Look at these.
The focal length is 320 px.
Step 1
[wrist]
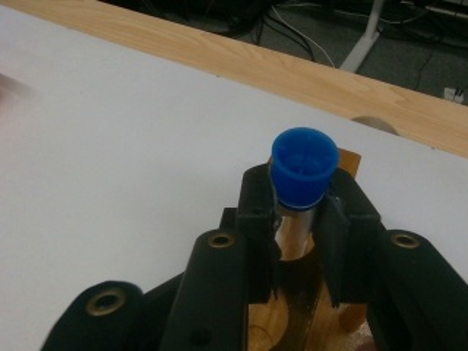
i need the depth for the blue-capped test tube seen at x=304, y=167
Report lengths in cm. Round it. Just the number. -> 7
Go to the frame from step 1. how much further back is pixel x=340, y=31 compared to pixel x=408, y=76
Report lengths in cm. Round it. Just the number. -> 25
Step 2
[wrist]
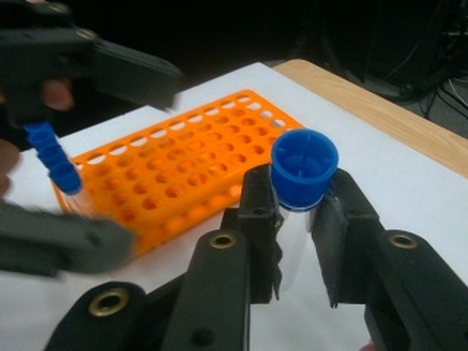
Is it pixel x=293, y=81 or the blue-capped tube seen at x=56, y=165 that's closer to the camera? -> blue-capped tube seen at x=56, y=165
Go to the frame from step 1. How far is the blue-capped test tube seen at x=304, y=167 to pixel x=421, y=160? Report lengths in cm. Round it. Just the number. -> 21
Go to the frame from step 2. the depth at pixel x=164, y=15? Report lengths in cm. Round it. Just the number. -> 105
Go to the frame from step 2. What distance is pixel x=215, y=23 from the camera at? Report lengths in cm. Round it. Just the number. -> 121
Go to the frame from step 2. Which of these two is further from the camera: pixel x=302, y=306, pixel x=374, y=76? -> pixel x=374, y=76
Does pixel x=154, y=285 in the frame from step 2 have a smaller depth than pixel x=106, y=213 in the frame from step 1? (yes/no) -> No
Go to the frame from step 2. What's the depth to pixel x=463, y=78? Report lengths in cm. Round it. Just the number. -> 162
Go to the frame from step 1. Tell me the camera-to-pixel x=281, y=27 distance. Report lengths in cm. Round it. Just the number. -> 161
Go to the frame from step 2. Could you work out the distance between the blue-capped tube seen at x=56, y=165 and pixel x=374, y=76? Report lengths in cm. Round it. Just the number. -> 154
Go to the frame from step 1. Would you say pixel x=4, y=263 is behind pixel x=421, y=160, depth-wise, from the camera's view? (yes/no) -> No
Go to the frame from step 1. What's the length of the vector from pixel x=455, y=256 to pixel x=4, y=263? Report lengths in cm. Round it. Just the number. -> 27
